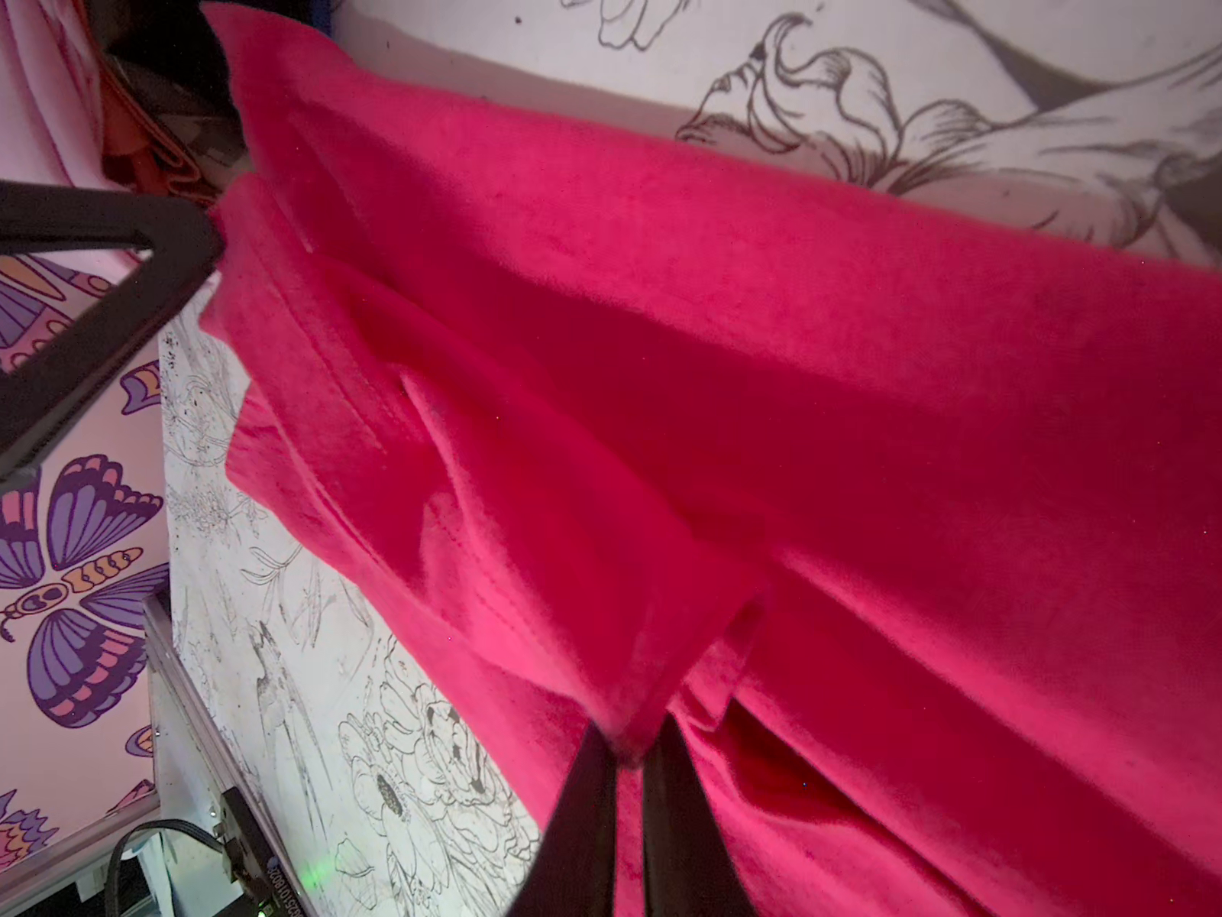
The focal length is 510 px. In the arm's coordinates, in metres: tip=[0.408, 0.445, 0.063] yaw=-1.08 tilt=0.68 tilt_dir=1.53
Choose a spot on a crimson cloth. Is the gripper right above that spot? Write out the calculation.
Crimson cloth: pixel (890, 485)
Going straight down, the gripper lands at: (688, 689)
Gap right in the picture ≈ 0.035 m
Gap up in the picture ≈ 0.045 m
Picture right, in the arm's axes = (cos(yaw), sin(yaw)) = (cos(-1.08), sin(-1.08)) = (0.471, -0.882)
Picture up, in the arm's axes = (-sin(yaw), cos(yaw)) = (0.882, 0.471)
Move = gap right × picture right + gap up × picture up = 0.035 × (0.471, -0.882) + 0.045 × (0.882, 0.471) = (0.056, -0.010) m
Goal = tip + move = (0.408, 0.445) + (0.056, -0.010) = (0.464, 0.435) m
Length of the move = √(0.056² + (-0.010)²) = 0.057 m
Lined up (within 0.02 m)? 0.057 ≥ 0.02, so no
